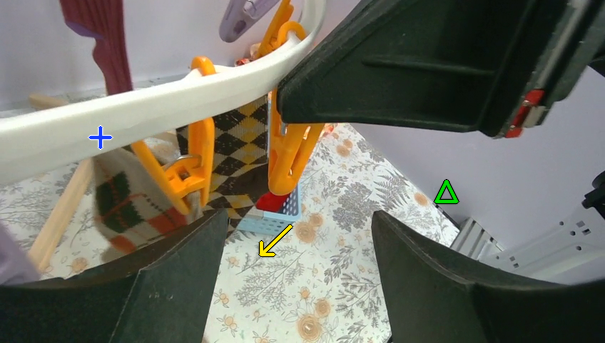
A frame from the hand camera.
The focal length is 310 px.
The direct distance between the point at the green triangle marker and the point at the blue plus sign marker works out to 88 centimetres.
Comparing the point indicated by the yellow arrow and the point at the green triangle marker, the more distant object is the point at the green triangle marker.
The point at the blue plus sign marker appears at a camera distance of 7 centimetres.
